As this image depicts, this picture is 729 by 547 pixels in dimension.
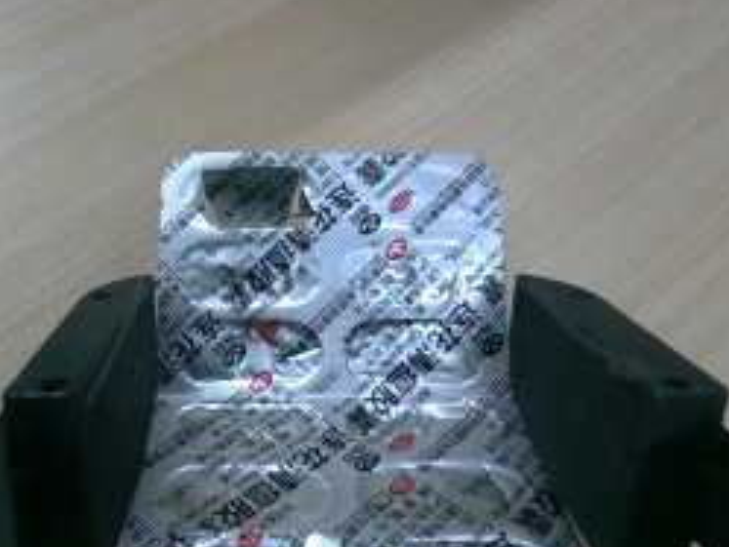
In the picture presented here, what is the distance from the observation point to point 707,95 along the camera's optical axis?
0.523 ft

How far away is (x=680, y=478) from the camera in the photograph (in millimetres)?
71

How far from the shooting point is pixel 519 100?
15.1cm

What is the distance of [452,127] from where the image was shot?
0.474 ft

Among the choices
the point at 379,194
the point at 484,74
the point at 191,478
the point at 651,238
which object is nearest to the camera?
the point at 191,478

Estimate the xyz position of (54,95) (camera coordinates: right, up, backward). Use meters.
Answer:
(-0.071, 0.041, -0.136)

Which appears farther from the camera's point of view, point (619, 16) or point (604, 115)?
point (619, 16)

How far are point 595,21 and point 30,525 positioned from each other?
0.169 metres

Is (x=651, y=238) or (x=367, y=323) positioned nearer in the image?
(x=367, y=323)

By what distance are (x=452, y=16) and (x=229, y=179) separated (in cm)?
9.3

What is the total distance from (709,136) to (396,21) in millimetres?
77

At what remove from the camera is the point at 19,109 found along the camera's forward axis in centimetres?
13.3

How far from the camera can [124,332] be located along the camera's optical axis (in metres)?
0.077

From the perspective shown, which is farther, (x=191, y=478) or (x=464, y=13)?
(x=464, y=13)

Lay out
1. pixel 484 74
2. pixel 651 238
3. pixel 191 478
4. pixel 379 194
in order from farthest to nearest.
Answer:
pixel 484 74
pixel 651 238
pixel 379 194
pixel 191 478

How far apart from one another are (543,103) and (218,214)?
88 mm

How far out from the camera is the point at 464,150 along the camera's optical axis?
0.141m

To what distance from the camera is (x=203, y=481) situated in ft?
0.267

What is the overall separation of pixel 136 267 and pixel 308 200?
0.033 meters

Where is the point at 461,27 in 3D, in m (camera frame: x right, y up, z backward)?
(0.024, 0.062, -0.163)

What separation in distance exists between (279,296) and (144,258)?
2.9cm

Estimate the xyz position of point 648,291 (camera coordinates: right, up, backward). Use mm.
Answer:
(53, -3, -127)

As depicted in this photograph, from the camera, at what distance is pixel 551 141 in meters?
0.145
